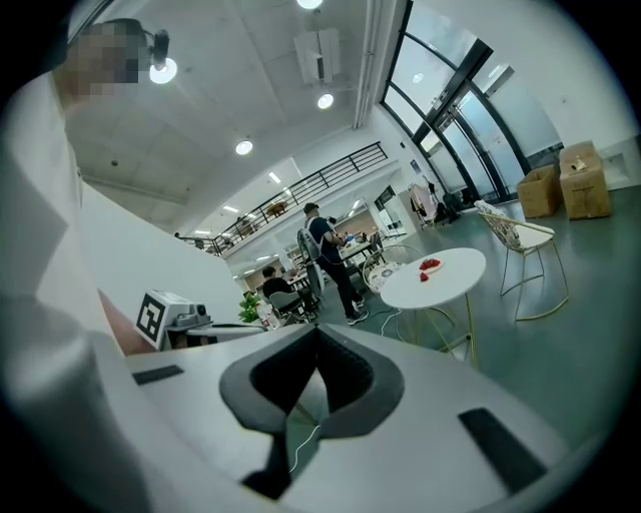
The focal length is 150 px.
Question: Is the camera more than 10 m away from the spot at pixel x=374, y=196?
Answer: no

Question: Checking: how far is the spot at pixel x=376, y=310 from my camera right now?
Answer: 1.87 m

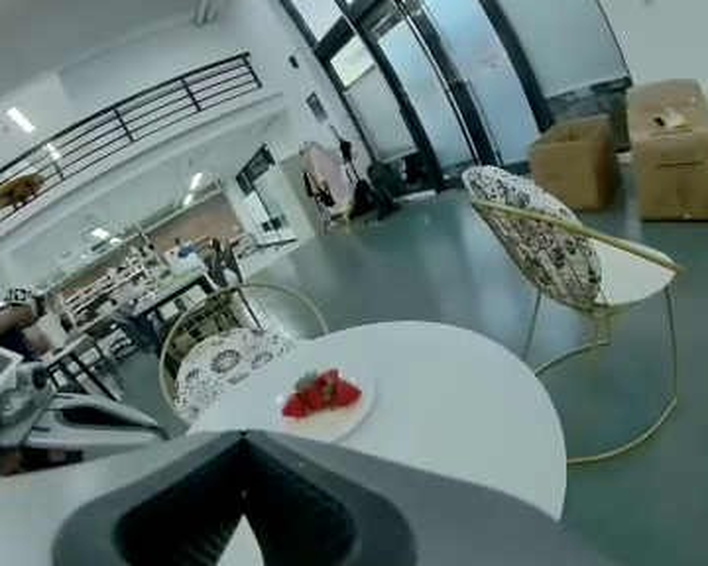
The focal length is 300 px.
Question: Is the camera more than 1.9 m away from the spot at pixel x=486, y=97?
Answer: yes

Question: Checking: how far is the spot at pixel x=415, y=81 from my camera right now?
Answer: 3.43 m

